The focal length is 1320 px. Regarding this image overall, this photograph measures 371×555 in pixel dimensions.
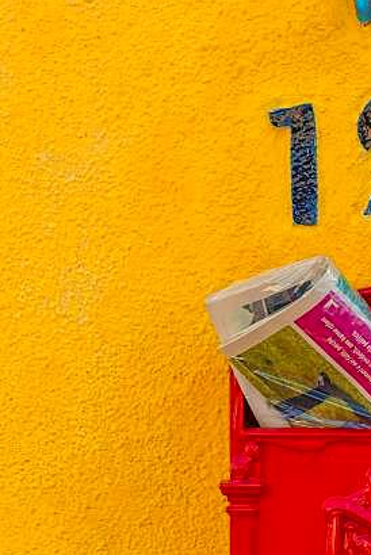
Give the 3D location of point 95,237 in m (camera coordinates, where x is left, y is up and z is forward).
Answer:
(0.16, 0.07, 2.33)

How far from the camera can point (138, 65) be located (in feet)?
7.68

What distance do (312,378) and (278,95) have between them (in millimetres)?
637

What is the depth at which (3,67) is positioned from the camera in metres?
2.37

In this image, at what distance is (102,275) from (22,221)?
0.57ft

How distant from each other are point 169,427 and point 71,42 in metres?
0.70

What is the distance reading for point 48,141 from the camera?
2.35 metres

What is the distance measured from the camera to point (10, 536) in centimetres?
233

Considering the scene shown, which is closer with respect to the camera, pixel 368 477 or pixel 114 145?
pixel 368 477

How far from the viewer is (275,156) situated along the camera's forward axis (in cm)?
231

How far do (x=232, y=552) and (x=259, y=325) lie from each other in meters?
0.35

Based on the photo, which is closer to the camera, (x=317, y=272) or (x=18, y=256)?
(x=317, y=272)

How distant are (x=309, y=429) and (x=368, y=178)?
57cm

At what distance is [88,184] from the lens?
92.2 inches

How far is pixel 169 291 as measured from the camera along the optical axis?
2318 mm

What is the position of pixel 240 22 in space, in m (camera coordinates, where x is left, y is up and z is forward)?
(-0.10, 0.45, 2.33)

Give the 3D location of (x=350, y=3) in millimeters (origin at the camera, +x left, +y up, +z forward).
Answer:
(-289, 482, 2310)

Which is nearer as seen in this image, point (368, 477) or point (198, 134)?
point (368, 477)

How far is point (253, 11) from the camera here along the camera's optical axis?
2.32 m

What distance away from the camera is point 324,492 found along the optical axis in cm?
191

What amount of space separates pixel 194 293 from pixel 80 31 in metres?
0.51
